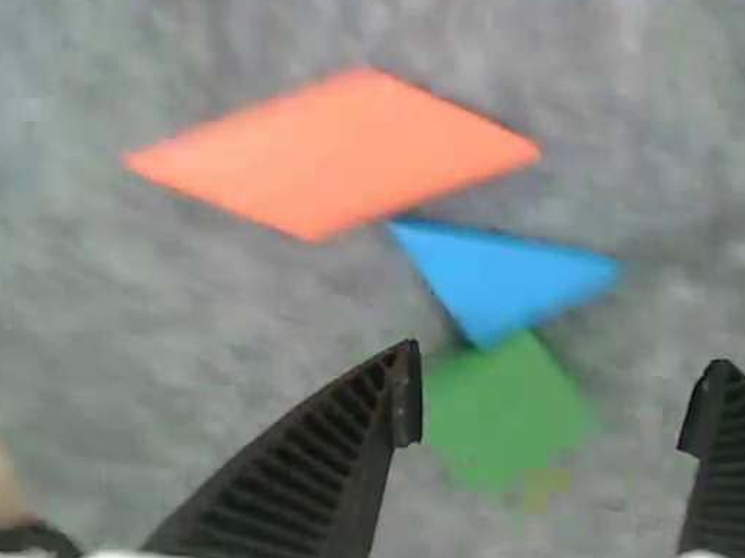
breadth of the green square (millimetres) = 35
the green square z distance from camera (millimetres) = 155
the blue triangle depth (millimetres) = 144
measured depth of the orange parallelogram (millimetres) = 128
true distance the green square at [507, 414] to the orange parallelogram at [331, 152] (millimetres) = 73
